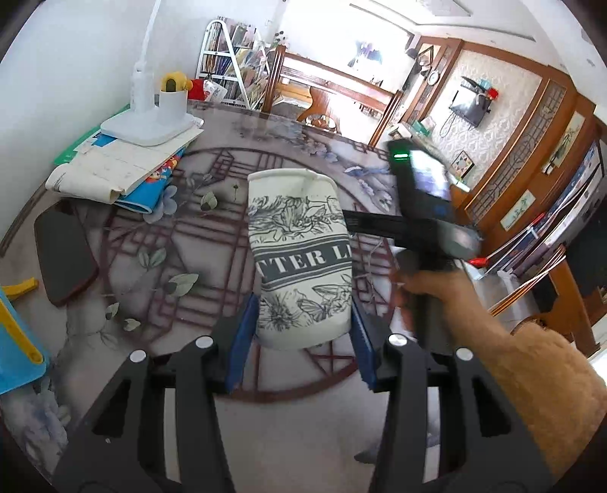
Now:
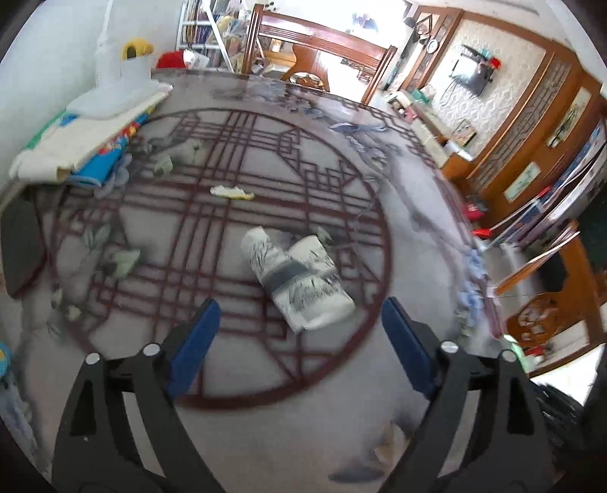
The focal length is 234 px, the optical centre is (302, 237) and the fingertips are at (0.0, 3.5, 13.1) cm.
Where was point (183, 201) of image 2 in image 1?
[232, 234]
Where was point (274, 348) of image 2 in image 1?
[312, 352]
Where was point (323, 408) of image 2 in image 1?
[349, 399]
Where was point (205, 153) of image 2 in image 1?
[244, 192]
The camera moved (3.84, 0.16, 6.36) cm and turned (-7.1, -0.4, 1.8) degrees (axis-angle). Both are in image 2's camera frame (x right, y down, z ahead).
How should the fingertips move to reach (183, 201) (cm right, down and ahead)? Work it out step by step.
In image 1: (232, 234)
Lens distortion: too large to triangulate
Estimated depth ≈ 22.7 cm
Right of the camera ≈ -12.8 cm
Down from the camera ≈ -3.9 cm
Offset = (right, down, depth) - fingertips = (-12.8, -3.9, 22.7) - (0.0, 3.5, 13.1) = (-12.8, -7.4, 9.6) cm
Between the fingers? no
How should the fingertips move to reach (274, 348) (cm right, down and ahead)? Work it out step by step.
In image 1: (312, 352)
Lens distortion: too large to triangulate
Estimated depth ≈ 17.4 cm
Right of the camera ≈ -2.3 cm
Down from the camera ≈ 9.0 cm
Offset = (right, down, depth) - fingertips = (-2.3, 9.0, 17.4) - (0.0, 3.5, 13.1) = (-2.3, 5.5, 4.3) cm
Between the fingers? no
